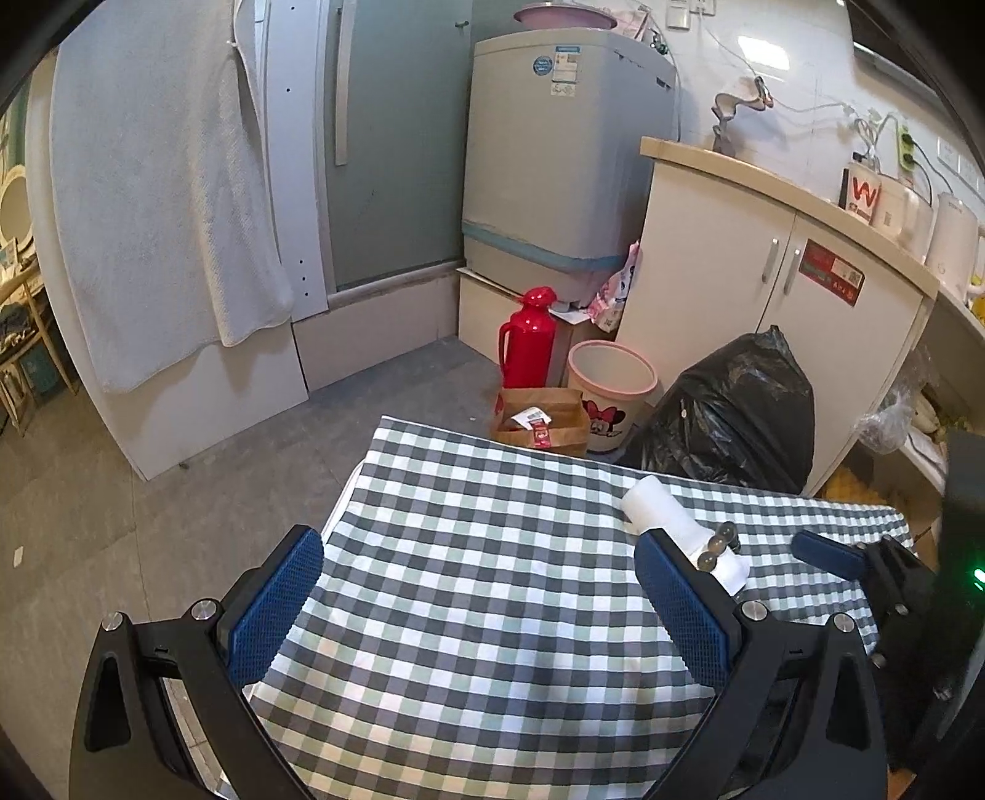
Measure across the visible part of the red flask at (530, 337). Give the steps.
Physical size: about 13.9 cm
Edge pixels: (498, 336), (554, 338)
Apparent size = sqrt((554 - 498)^2 + (338 - 336)^2) = 56 px
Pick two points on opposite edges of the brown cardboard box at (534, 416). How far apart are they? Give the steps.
Physical size: about 17.2 cm
Edge pixels: (501, 411), (589, 425)
Apparent size = sqrt((589 - 501)^2 + (425 - 411)^2) = 89 px
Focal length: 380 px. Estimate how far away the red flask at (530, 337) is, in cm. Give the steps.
Distance from the camera = focal length * physical size / apparent size = 380 * 13.9 / 56 = 94.3 cm
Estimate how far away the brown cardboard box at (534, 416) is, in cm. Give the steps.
Distance from the camera = focal length * physical size / apparent size = 380 * 17.2 / 89 = 73.4 cm
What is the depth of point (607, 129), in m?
0.634
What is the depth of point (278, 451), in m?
0.941
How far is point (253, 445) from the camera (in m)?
0.946
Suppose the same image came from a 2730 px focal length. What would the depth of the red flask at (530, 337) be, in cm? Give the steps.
Distance from the camera = focal length * physical size / apparent size = 2730 * 13.9 / 56 = 677.6 cm
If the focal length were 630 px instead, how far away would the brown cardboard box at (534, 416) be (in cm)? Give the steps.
Distance from the camera = focal length * physical size / apparent size = 630 * 17.2 / 89 = 121.8 cm
